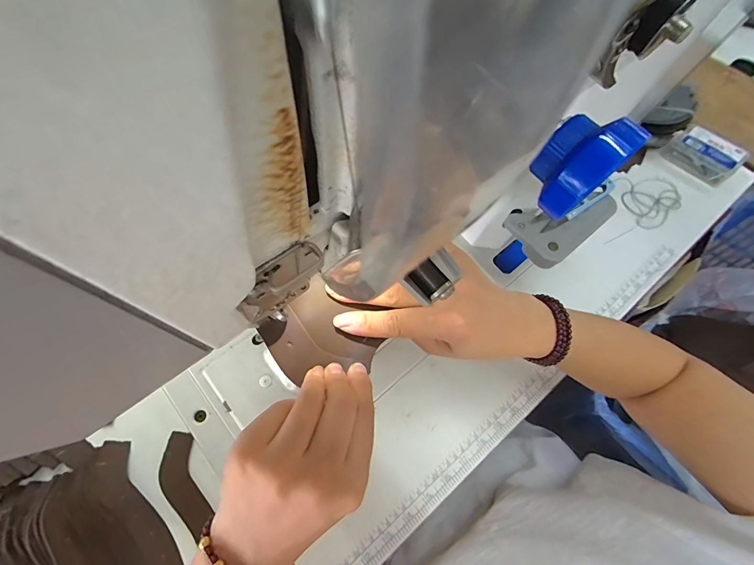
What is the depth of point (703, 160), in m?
0.52
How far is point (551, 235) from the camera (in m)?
0.39
